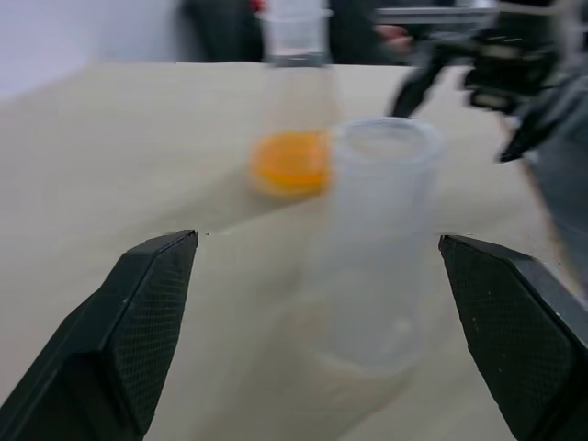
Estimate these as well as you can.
Prompt: depth from camera for the point at 338,407
Give it in centimetres. Format: JSON
Response: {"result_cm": 17.1}

Prompt: Estimate the camera's range to the point at 505,344. Give it in centimetres. Format: JSON
Response: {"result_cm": 7.2}

Prompt: I'd like the distance from the camera to the point at 509,43. Give it in centimetres. Format: JSON
Response: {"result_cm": 23.7}

Prompt: What's the camera's distance to the point at 163,254, in centimetres? Format: JSON
Response: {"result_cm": 7.5}

